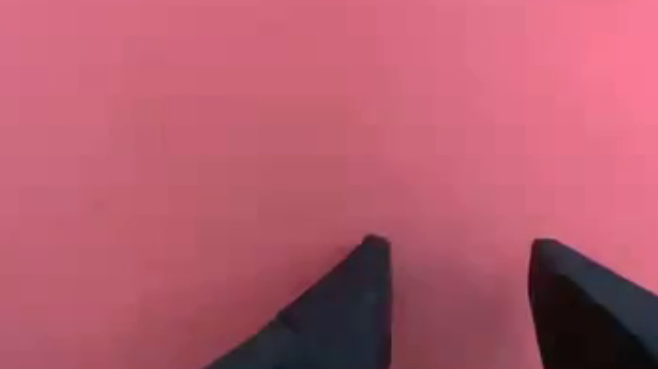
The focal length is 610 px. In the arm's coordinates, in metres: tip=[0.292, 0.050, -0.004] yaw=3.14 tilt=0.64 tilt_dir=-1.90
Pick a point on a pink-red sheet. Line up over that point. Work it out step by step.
Pink-red sheet: at (92, 51)
Going straight down, the gripper lands at: (461, 274)
Gap right in the picture ≈ -0.066 m
Gap up in the picture ≈ 0.037 m
Picture right, in the arm's axes = (cos(yaw), sin(yaw)) = (cos(3.14), sin(3.14)) = (-1.000, 0.002)
Picture up, in the arm's axes = (-sin(yaw), cos(yaw)) = (-0.002, -1.000)
Move = gap right × picture right + gap up × picture up = -0.066 × (-1.000, 0.002) + 0.037 × (-0.002, -1.000) = (0.066, -0.037) m
Goal = tip + move = (0.292, 0.050) + (0.066, -0.037) = (0.358, 0.013) m
Length of the move = √(0.066² + (-0.037)²) = 0.076 m
Lined up before moving (within 0.02 m)? 0.076 ≥ 0.02, so no
